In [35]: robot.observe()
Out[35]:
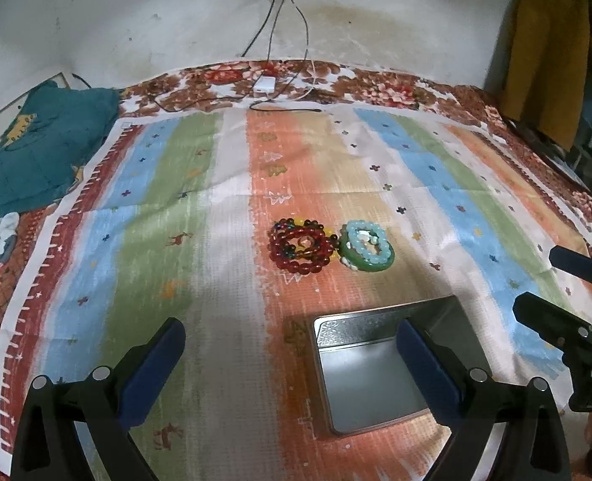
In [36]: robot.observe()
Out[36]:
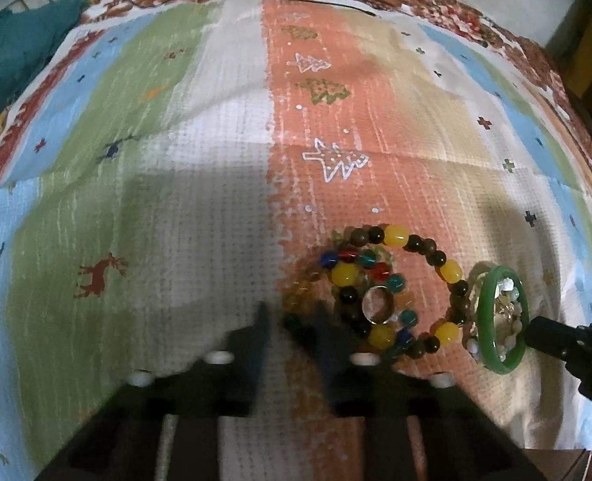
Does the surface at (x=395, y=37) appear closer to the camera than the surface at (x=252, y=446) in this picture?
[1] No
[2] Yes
1
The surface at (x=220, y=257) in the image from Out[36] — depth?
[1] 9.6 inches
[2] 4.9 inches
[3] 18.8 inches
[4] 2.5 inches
2
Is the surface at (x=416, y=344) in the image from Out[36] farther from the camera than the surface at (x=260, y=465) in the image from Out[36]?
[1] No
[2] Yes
2
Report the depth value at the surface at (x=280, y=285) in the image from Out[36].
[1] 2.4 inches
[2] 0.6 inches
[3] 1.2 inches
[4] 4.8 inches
4
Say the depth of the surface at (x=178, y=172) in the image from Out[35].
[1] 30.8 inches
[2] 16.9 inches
2
